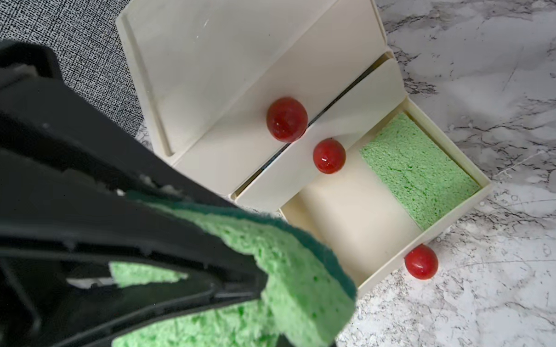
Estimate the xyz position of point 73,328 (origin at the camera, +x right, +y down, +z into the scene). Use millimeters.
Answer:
(-56, 40, 94)

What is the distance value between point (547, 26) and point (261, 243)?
0.408 meters

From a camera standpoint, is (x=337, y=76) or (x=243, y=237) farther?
(x=337, y=76)

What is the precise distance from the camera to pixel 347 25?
0.667 ft

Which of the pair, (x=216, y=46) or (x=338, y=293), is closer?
(x=338, y=293)

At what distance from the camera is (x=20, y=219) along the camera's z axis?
7.0cm

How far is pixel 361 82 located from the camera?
24.6cm

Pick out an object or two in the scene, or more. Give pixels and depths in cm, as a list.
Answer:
- drawer (229, 10): 24.4 cm

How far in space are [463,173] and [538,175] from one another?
7.1 centimetres

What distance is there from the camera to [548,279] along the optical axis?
262mm

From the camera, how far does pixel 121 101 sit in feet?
2.297

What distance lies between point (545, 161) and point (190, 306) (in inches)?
13.76

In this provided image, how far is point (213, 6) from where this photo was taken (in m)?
0.257

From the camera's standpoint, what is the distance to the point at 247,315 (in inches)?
3.69

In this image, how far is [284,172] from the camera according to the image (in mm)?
291

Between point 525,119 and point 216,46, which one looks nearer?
point 216,46

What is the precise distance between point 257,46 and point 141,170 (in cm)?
15.0

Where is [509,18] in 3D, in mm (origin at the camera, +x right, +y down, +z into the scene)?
(272, -170, 330)
